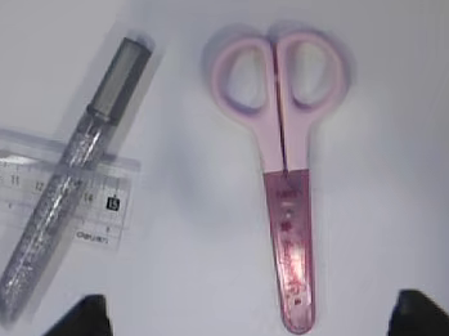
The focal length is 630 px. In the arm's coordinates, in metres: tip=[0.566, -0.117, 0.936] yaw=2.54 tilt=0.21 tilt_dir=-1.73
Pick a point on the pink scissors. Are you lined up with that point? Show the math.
Pink scissors: at (282, 157)
Spot straight below the gripper: (270, 162)
Offset right in the picture ≈ 0.005 m
Offset up in the picture ≈ 0.002 m
Picture right, in the arm's axes = (cos(yaw), sin(yaw)) = (cos(2.54), sin(2.54)) = (-0.824, 0.566)
Picture up, in the arm's axes = (-sin(yaw), cos(yaw)) = (-0.566, -0.824)
Move = offset right × picture right + offset up × picture up = 0.005 × (-0.824, 0.566) + 0.002 × (-0.566, -0.824) = (-0.005, 0.001) m
Target = tip + move = (0.566, -0.117) + (-0.005, 0.001) = (0.561, -0.116) m
Distance to move = √((-0.005)² + 0.001²) = 0.005 m
Lined up (within 0.02 m)? 0.005 < 0.02, so yes
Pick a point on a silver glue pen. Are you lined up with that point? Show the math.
Silver glue pen: at (67, 183)
Spot straight below the gripper: (270, 162)
Offset right in the picture ≈ -0.081 m
Offset up in the picture ≈ -0.008 m
Picture right, in the arm's axes = (cos(yaw), sin(yaw)) = (cos(2.54), sin(2.54)) = (-0.824, 0.566)
Picture up, in the arm's axes = (-sin(yaw), cos(yaw)) = (-0.566, -0.824)
Move = offset right × picture right + offset up × picture up = -0.081 × (-0.824, 0.566) + (-0.008) × (-0.566, -0.824) = (0.071, -0.039) m
Target = tip + move = (0.566, -0.117) + (0.071, -0.039) = (0.637, -0.156) m
Distance to move = √(0.071² + (-0.039)²) = 0.081 m
Lined up (within 0.02 m)? 0.081 ≥ 0.02, so no
